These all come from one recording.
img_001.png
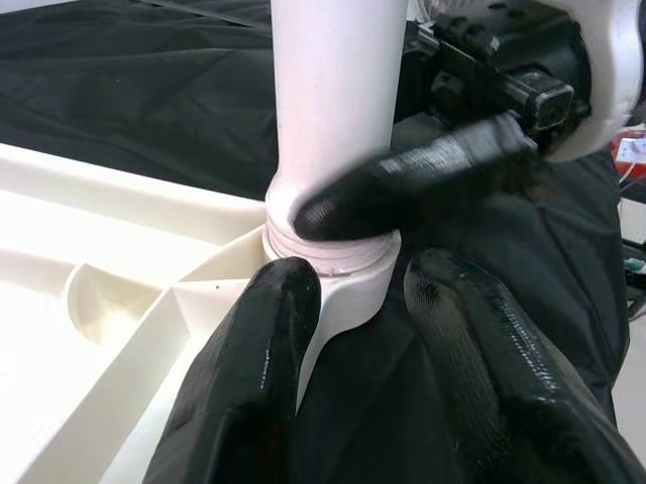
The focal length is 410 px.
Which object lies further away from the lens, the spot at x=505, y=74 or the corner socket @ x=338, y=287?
the corner socket @ x=338, y=287
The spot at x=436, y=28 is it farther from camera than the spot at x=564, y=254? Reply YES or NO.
NO
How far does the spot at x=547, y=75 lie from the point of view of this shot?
roughly 118 millimetres
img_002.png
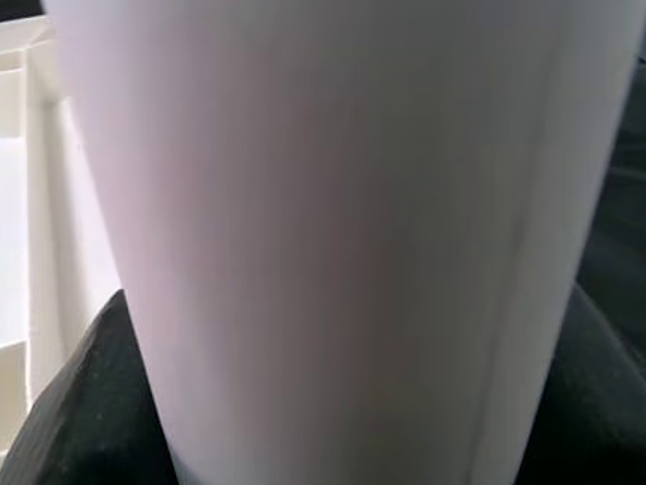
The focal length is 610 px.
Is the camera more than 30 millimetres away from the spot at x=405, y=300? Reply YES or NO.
YES
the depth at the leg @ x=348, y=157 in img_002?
roughly 47 millimetres
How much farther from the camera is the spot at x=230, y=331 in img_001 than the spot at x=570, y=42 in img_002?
23 millimetres
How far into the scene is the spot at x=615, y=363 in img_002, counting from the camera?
roughly 63 millimetres
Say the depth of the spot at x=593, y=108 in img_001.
roughly 126 millimetres
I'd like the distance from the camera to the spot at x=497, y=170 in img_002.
roughly 50 millimetres
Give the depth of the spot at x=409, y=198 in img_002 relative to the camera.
roughly 49 millimetres
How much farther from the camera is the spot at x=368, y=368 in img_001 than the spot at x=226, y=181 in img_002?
127 millimetres
